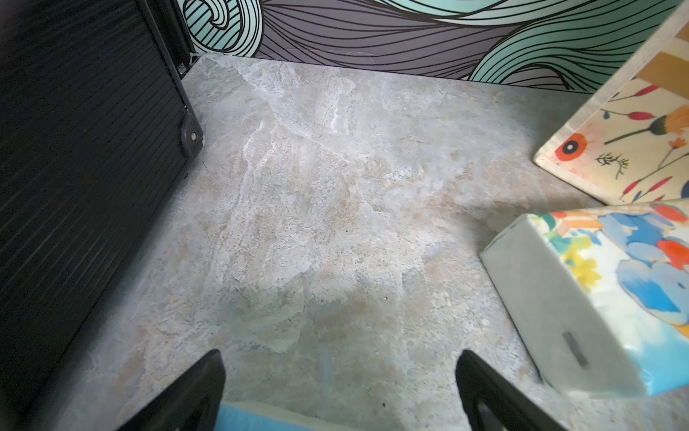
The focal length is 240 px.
(1) how far left right up down to get on the white-blue floral pack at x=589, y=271
(Unit: inches) Return JSON. Positive means left and up.
Solution: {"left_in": -5.3, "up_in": 0.3}
(2) How much more forward travel do the fingers need to be level with the white-blue floral pack? (Unit: inches) Return JSON.
Solution: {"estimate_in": 1.6}
